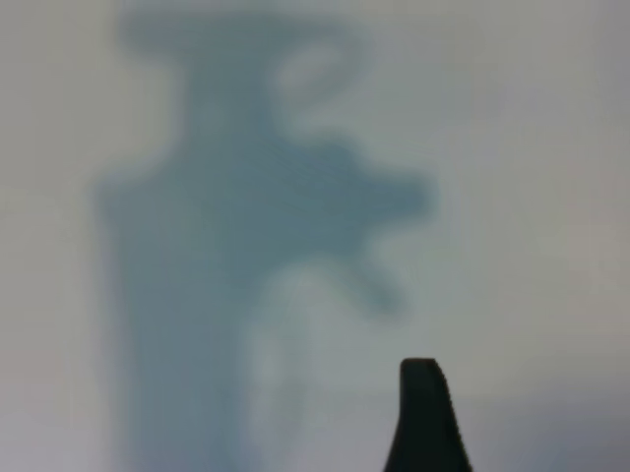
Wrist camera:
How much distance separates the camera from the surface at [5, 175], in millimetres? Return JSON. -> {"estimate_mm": 298}
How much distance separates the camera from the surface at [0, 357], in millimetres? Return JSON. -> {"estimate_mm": 290}
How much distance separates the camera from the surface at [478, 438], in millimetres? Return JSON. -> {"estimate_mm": 282}
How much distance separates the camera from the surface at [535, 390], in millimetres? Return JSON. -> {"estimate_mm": 286}
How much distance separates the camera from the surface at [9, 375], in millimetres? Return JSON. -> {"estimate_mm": 289}
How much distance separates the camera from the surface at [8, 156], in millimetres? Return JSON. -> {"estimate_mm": 298}
